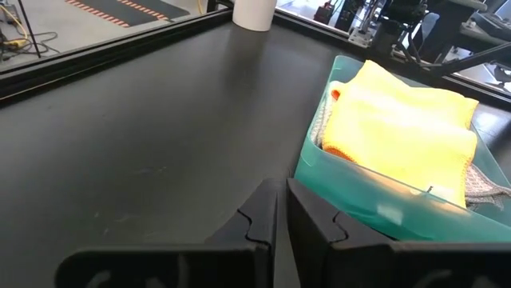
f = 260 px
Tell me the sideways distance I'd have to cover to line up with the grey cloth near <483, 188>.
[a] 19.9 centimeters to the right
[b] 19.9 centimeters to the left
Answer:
[a]
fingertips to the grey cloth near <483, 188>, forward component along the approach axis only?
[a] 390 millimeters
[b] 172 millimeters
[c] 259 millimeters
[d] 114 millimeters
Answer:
[d]
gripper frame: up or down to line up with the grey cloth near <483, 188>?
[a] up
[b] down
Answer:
[b]
